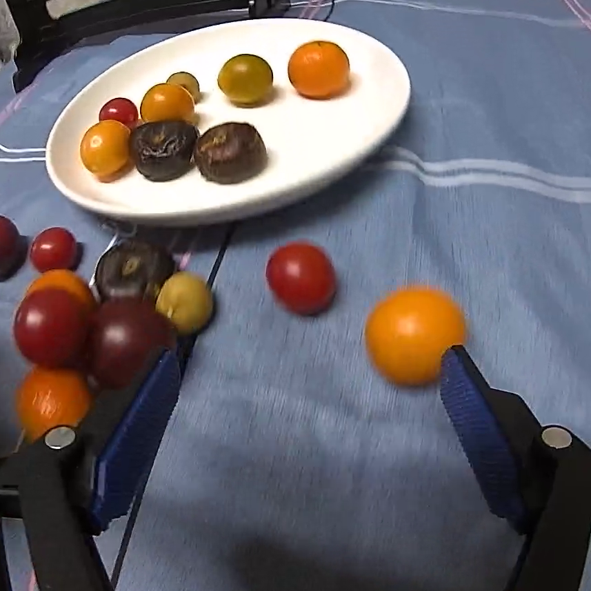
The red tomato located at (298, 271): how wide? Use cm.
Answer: 2.7 centimetres
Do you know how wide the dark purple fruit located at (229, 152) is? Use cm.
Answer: 4.0 centimetres
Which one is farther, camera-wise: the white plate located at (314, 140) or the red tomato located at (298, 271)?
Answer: the white plate
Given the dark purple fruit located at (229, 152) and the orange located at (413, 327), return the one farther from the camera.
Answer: the dark purple fruit
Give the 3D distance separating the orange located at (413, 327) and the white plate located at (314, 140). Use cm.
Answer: 16.0 centimetres
